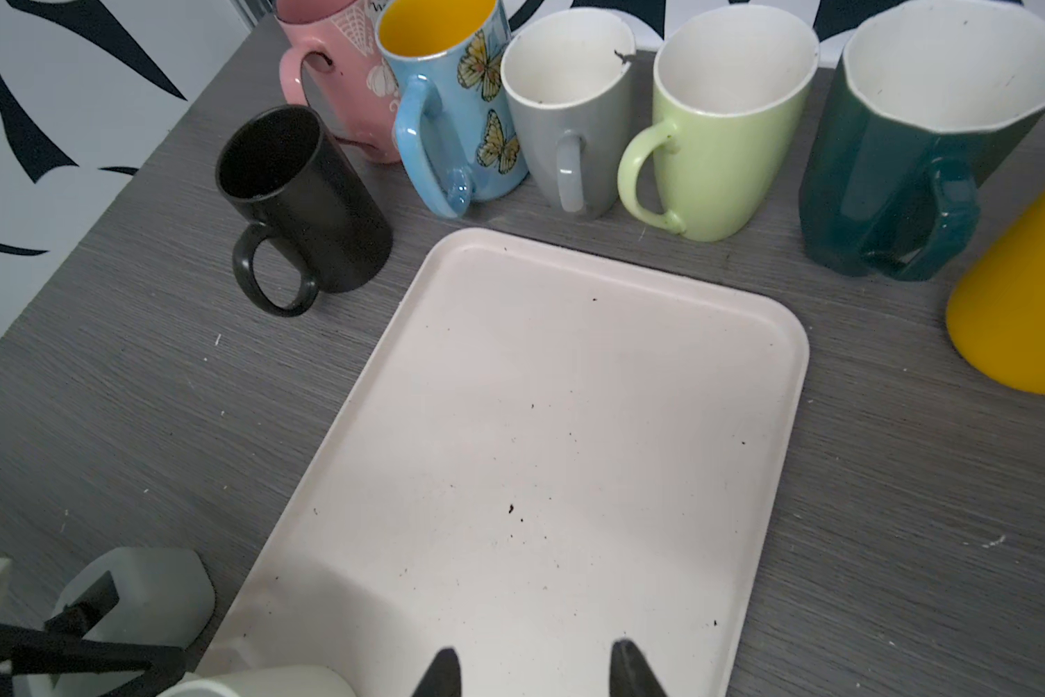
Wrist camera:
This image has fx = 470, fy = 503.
What does the black mug @ (338, 235) measure across? Give it in mm. Leave out the unit.
=> 93
what is distance of the tray to the camera
Give it in mm. Leave out the unit.
=> 281
What's the range from the camera to the black mug @ (338, 235)? Give it in mm. Leave out the unit.
=> 336
